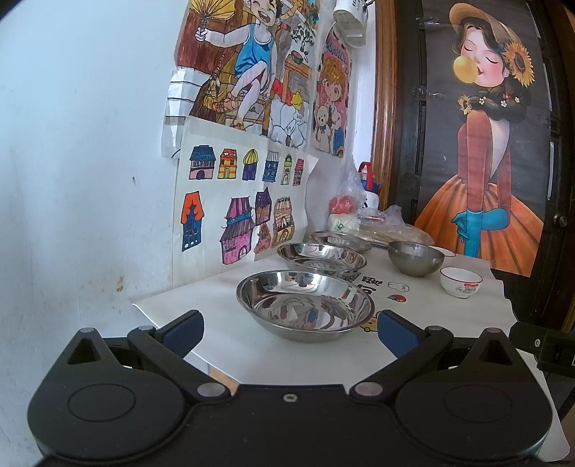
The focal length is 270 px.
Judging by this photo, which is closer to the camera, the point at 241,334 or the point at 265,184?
the point at 241,334

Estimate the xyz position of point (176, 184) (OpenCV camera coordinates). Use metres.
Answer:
(-0.147, -0.081, 0.319)

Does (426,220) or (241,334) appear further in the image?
(426,220)

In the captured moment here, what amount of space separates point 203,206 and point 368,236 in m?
0.488

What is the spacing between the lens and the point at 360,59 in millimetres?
787

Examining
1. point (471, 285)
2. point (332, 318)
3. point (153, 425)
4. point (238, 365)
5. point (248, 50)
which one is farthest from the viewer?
point (471, 285)

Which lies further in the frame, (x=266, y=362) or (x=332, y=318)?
(x=332, y=318)

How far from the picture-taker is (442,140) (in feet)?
2.986

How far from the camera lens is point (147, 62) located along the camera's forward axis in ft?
0.743

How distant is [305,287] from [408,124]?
0.959 meters

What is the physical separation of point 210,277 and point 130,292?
13.8 cm

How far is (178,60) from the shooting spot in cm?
25.5

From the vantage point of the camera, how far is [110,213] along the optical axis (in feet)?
0.816

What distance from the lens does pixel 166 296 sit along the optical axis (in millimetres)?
322

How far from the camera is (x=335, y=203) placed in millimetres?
777

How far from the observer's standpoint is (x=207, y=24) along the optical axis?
0.260 m

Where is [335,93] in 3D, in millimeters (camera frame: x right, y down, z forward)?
(132, -443, 675)

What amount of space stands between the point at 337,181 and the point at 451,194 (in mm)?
533

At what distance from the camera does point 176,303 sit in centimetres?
31.2

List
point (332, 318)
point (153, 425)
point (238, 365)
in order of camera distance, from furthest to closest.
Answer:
point (332, 318) → point (238, 365) → point (153, 425)

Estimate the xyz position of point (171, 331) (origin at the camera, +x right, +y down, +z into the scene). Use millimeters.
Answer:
(-49, 34, 99)

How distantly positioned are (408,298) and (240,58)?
0.475 meters

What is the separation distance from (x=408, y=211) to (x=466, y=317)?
78.6 cm
